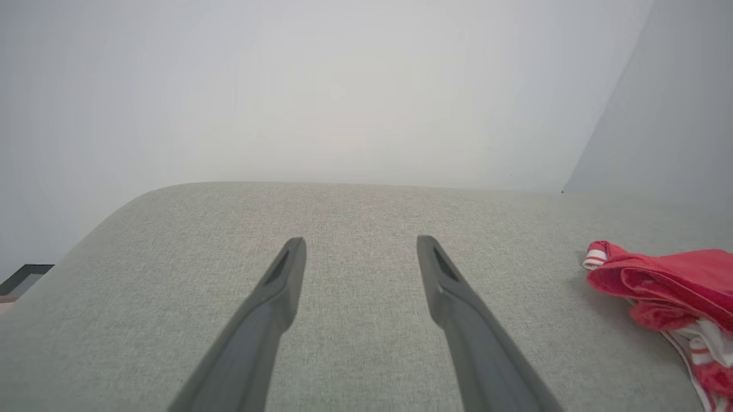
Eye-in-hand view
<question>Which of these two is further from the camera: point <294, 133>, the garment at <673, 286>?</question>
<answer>Farther: point <294, 133></answer>
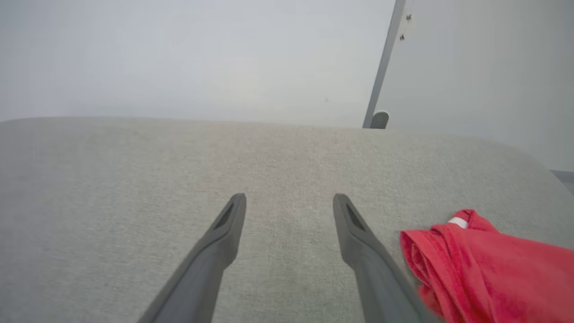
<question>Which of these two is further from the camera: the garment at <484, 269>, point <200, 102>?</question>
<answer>Farther: point <200, 102></answer>
